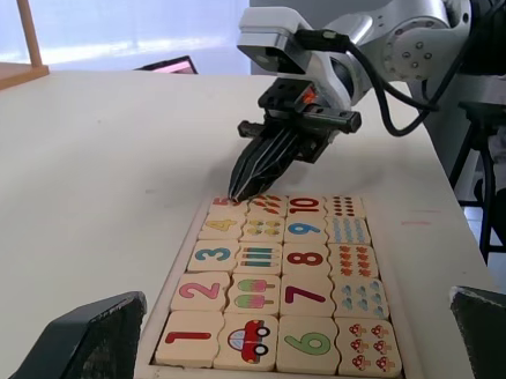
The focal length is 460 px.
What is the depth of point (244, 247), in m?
0.287
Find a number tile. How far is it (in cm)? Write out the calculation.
Pixel: (306, 347)
Opposite edges: (278, 343), (335, 346)
Span in pixels = √((335 − 278)² + (346 − 343)²) = 57 px
Real span ≈ 2.6 cm
Depth = focal length × real span / span in pixels = 460 × 2.6 / 57 = 21.0 cm
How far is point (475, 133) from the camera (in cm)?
105.5
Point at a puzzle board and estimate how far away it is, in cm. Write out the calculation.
Pixel: (281, 303)
Opposite edges: (164, 286), (400, 299)
Span in pixels = √((400 − 164)² + (299 − 286)²) = 236 px
Real span ≈ 12.9 cm
Depth = focal length × real span / span in pixels = 460 × 12.9 / 236 = 25.1 cm
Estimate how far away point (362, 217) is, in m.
0.323
